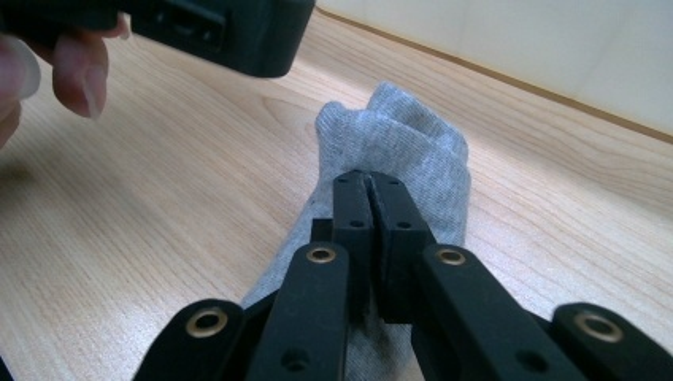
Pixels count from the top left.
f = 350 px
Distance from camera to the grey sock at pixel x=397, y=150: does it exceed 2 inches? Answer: yes
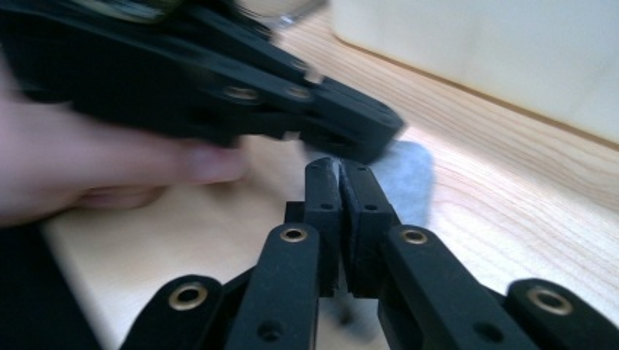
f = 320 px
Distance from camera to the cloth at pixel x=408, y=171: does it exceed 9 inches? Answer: no
